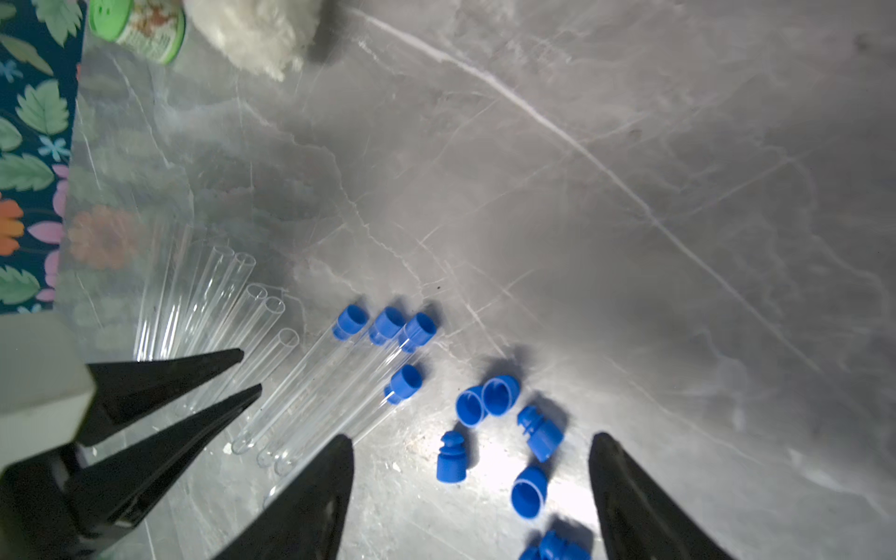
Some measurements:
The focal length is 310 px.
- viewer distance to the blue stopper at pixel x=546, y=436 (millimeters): 141
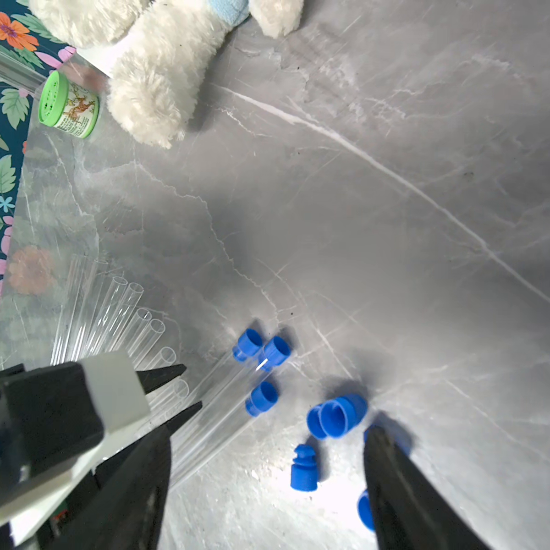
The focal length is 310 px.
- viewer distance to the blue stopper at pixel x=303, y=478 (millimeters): 173
